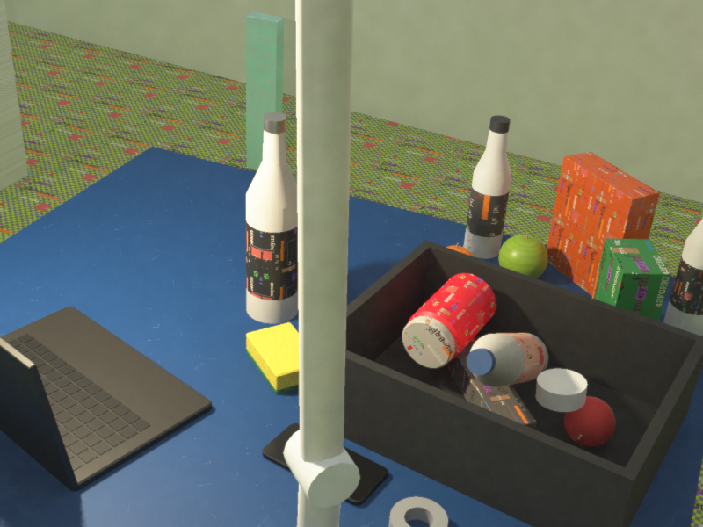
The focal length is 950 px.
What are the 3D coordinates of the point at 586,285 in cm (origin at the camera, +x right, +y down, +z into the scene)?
(36.4, 3.5, 147.6)

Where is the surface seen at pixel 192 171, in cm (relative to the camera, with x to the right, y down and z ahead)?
(-29.5, -17.0, 176.3)

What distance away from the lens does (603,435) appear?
3.735ft

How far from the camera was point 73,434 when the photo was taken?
112.6cm

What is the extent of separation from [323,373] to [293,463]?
0.127 meters

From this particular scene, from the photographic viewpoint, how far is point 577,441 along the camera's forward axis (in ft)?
3.790

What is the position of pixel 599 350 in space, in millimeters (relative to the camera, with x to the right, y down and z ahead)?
(327, 115, 1255)

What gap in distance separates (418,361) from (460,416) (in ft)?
0.615

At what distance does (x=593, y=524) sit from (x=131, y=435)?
1.758 ft

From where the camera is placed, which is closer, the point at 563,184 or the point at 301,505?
the point at 301,505

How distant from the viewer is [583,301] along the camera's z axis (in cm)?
123.7

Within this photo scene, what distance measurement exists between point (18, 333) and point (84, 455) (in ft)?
0.893

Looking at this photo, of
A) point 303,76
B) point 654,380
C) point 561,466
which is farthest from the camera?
point 654,380

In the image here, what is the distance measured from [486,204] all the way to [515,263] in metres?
0.109

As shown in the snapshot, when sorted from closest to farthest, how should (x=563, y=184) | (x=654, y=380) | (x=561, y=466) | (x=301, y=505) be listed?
(x=301, y=505) < (x=561, y=466) < (x=654, y=380) < (x=563, y=184)

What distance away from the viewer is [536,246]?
4.795ft

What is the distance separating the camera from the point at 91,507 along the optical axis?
3.433 feet

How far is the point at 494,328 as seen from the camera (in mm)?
1333

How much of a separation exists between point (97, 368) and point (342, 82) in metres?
0.686

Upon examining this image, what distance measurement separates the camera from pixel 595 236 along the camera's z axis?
1.435 m

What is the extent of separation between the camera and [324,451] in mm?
878

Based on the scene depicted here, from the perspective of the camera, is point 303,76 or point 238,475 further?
point 238,475
